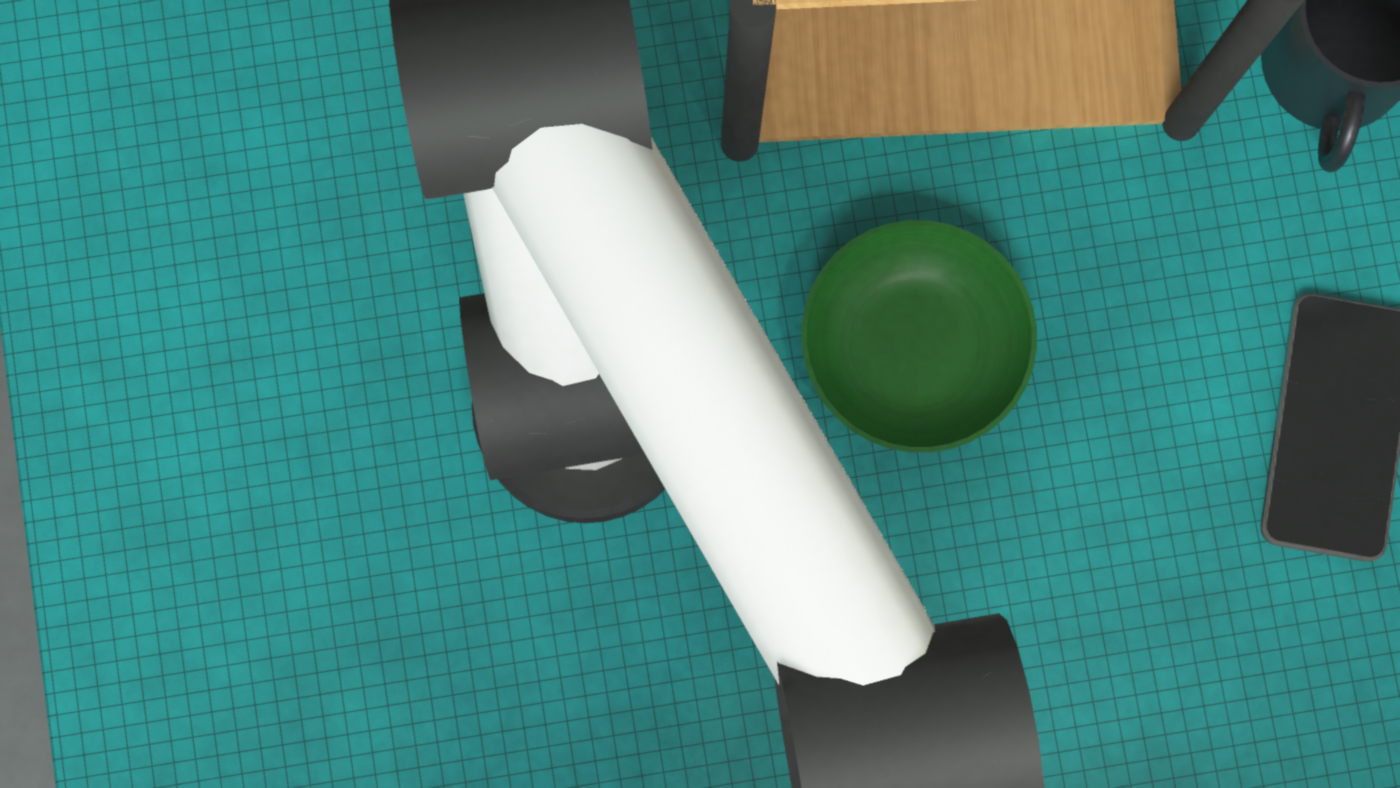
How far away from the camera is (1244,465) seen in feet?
4.459

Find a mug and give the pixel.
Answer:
(1322, 85)

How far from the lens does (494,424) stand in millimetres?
1173

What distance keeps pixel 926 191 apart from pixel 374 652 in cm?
39.9

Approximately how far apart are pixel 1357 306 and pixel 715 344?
0.486m

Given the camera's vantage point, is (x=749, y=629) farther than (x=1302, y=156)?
No

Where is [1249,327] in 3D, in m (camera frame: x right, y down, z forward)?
(0.306, -0.037, 1.371)

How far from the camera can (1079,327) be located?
137.0 centimetres

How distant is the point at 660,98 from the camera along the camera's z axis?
1.388m

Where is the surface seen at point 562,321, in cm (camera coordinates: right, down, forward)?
(-6.4, -3.4, 113.9)

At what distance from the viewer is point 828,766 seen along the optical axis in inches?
40.10

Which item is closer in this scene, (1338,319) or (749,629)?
(749,629)

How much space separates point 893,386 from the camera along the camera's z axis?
136.0cm

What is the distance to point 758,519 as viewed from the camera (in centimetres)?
103.4

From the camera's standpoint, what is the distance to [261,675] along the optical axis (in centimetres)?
133.6

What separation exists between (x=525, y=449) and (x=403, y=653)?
20.7cm

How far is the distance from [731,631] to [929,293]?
0.713ft
